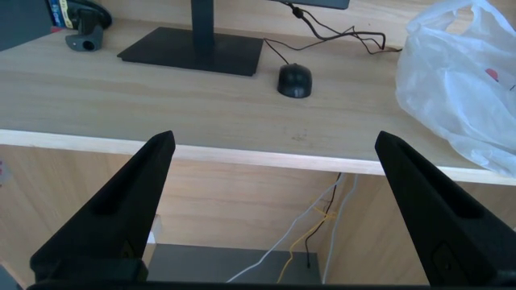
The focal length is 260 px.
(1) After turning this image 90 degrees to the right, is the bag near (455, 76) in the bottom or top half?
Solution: bottom
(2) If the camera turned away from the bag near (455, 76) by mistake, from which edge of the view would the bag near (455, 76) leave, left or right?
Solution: right
